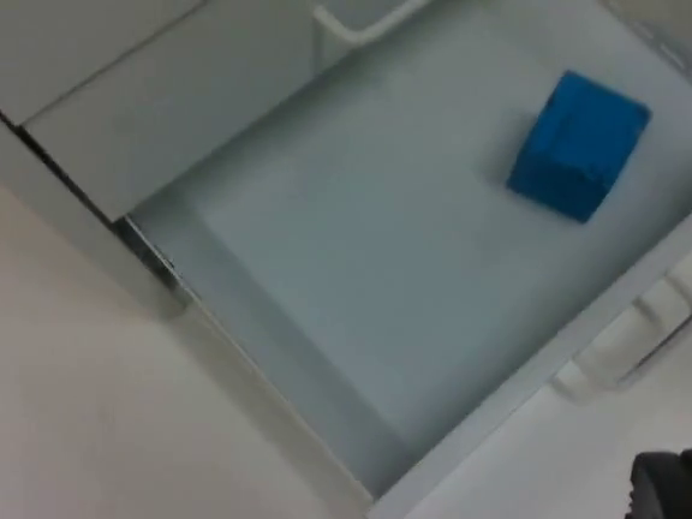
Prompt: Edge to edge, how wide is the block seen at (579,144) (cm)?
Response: Maybe 4.8 centimeters.

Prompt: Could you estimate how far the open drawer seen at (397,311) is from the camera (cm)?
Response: Close to 40.2 centimeters.

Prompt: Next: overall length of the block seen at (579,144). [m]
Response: Around 0.067 meters long.

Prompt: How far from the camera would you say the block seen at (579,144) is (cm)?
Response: Depth: 36.4 centimeters.

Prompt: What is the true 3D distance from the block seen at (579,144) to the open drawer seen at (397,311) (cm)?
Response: ~12.8 centimeters

